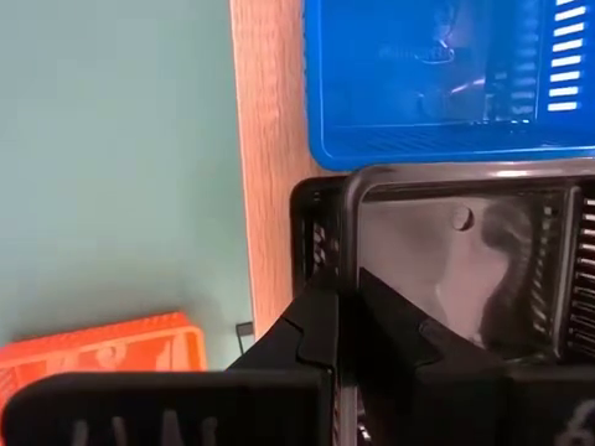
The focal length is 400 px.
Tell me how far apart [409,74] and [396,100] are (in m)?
0.01

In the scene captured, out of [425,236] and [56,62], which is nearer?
[425,236]

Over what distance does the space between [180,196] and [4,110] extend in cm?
12.5

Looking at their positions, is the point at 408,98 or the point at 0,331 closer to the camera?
the point at 408,98

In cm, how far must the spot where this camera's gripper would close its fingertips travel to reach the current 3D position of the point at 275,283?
8.4

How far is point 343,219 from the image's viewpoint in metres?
0.09

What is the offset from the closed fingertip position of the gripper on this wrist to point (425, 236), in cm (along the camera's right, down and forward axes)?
(3.1, -1.4, 3.5)

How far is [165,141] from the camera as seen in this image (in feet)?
1.00

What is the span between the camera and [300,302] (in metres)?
0.08

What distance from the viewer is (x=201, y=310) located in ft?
1.09

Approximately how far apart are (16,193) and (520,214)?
1.014 feet

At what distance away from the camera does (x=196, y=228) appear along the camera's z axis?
1.051ft

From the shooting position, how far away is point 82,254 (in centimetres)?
30.3

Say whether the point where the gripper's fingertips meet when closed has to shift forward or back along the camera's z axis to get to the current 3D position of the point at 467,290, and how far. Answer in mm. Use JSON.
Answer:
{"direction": "forward", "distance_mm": 44}

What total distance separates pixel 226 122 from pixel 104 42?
96 millimetres

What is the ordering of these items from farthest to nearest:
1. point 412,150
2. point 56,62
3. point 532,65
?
point 56,62 > point 532,65 > point 412,150

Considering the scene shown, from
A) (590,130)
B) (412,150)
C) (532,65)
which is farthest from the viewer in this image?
(532,65)

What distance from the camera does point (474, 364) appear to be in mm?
61

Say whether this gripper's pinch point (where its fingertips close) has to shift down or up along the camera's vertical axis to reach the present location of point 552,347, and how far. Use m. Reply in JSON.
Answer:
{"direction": "down", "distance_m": 0.033}

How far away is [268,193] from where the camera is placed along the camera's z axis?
0.594ft

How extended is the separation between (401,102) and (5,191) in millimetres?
267

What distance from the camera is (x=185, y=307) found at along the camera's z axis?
0.33 m

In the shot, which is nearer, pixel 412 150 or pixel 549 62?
pixel 412 150

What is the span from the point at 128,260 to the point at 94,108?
0.11 metres

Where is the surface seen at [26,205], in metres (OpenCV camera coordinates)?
(-0.188, -0.012, 0.288)

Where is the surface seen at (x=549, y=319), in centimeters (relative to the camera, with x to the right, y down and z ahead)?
(10.4, 4.0, 16.3)

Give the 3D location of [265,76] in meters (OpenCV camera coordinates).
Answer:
(-0.013, -0.062, 0.173)
